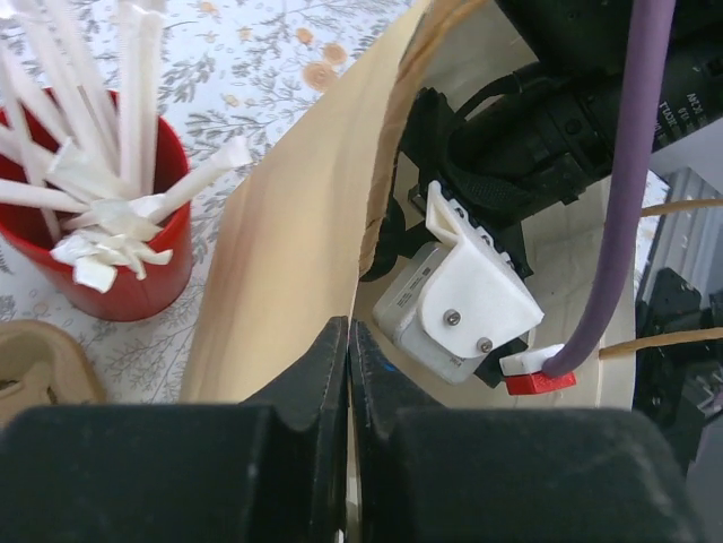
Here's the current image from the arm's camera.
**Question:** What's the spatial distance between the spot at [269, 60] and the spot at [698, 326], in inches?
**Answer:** 22.2

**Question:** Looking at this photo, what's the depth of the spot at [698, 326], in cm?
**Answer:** 49.8

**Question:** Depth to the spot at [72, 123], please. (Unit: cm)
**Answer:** 24.6

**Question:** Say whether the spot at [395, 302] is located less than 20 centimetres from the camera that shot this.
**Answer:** Yes

